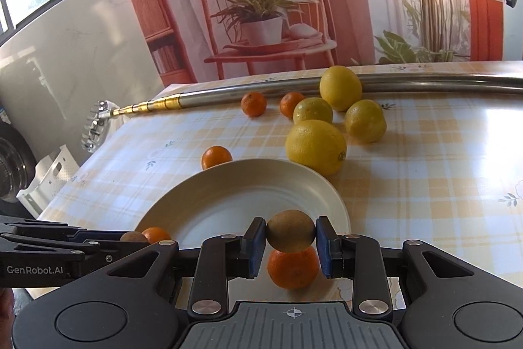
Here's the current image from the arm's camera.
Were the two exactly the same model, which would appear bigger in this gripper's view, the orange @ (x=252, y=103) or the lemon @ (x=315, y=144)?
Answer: the lemon
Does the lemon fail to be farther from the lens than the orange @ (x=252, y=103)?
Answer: yes
